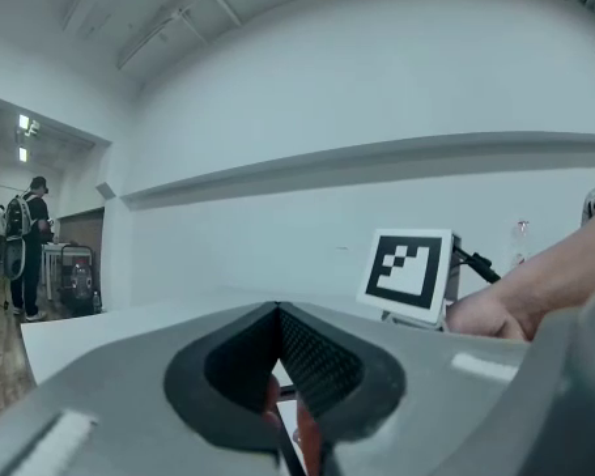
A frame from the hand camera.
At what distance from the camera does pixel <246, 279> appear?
Its depth is about 46.5 inches.
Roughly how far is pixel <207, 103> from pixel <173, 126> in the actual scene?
Around 15.8 inches.
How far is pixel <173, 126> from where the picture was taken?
I'd say 50.4 inches.
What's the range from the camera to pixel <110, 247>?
Estimated at 61.6 inches.
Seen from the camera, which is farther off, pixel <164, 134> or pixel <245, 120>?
The more distant is pixel <164, 134>.
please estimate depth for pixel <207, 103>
It's about 45.4 inches away.
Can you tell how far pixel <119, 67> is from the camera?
The camera is 47.2 inches from pixel <119, 67>.
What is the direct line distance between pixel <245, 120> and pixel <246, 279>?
The distance is about 38.5 inches.
